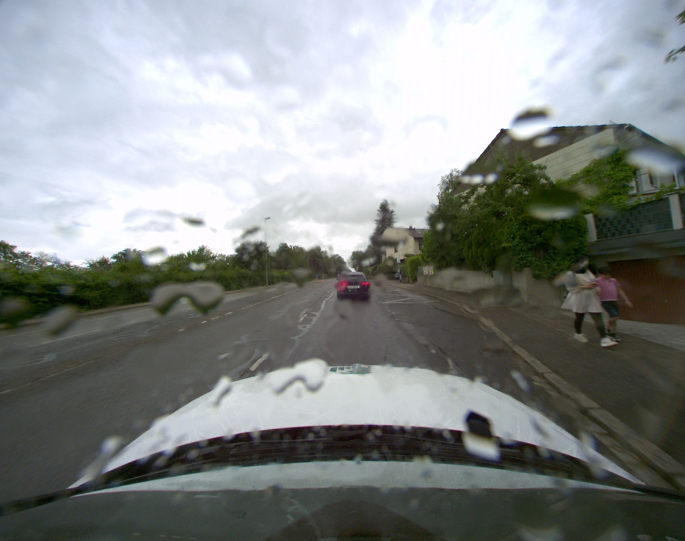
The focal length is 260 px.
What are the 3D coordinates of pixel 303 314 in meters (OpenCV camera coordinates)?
(-1.58, 1.60, 9.20)

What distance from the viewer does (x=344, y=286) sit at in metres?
13.3

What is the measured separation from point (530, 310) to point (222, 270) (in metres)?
36.1

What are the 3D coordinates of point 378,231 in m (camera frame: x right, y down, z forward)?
(7.30, -8.72, 60.38)

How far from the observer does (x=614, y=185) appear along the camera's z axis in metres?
11.4

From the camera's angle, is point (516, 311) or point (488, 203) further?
point (488, 203)

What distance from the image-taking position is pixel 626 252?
29.2 feet

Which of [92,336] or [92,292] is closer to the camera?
[92,336]

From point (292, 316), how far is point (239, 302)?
752 cm

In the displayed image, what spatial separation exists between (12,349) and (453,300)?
13.4m

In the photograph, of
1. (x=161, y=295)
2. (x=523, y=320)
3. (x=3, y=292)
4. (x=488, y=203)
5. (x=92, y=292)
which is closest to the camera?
(x=523, y=320)

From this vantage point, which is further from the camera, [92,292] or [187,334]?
[92,292]

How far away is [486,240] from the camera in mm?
11151

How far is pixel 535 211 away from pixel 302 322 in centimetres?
862

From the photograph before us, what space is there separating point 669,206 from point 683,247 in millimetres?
1293

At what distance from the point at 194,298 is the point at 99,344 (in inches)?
706

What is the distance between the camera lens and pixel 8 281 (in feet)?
40.3

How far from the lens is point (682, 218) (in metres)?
7.86

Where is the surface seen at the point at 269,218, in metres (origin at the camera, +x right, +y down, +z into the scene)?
(-11.73, -7.60, 38.66)

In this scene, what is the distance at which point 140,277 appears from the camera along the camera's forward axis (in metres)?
20.2

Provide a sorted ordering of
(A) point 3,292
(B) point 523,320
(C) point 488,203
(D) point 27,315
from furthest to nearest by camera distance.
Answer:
(D) point 27,315, (A) point 3,292, (C) point 488,203, (B) point 523,320

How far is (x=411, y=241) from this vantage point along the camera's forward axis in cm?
4484

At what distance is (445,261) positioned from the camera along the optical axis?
16989mm
